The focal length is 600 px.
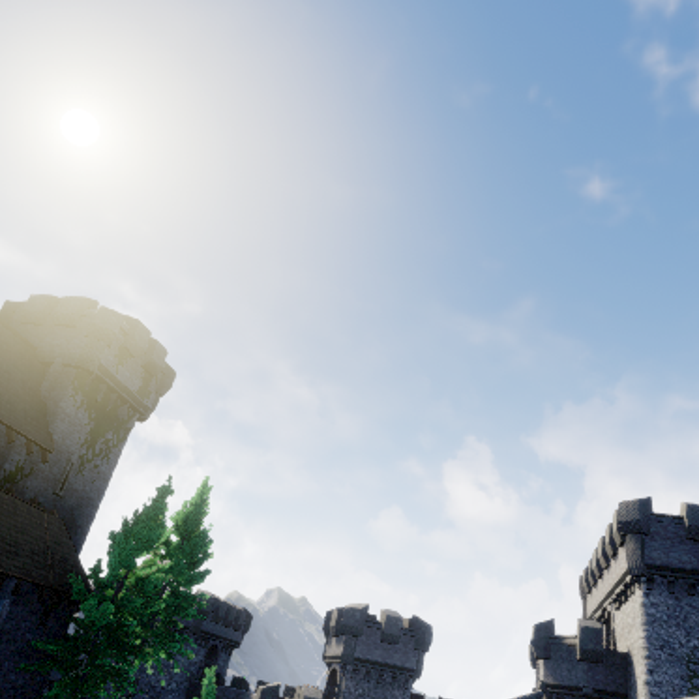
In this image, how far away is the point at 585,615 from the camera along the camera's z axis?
4753 cm

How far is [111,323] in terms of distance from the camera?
34378 mm

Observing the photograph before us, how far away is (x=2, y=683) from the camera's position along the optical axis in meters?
25.8

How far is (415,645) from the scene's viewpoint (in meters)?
43.2

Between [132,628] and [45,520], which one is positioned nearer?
[132,628]

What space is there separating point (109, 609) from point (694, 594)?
28021mm

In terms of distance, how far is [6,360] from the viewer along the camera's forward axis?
30926mm

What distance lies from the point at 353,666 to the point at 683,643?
72.6 feet

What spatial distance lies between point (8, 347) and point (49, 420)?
4.17 m

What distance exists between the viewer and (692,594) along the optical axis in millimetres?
29627

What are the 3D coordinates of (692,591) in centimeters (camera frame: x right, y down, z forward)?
(1786, 1255, 2969)

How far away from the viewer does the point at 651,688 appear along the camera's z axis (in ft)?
92.2

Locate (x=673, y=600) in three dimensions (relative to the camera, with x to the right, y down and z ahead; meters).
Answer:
(16.87, 13.02, 29.73)

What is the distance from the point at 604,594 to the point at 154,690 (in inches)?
1475

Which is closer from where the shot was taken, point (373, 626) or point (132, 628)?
point (132, 628)

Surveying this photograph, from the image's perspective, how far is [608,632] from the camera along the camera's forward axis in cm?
3941

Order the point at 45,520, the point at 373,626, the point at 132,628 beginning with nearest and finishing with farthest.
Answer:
the point at 132,628, the point at 45,520, the point at 373,626

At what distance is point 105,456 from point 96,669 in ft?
45.1

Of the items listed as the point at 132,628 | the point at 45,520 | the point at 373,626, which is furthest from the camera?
the point at 373,626

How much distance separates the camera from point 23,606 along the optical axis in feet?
87.3

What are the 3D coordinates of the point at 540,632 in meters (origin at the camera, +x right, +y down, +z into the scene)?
(11.84, 17.36, 35.81)

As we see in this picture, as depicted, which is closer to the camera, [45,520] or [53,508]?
[45,520]

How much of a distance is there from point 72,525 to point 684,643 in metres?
32.4
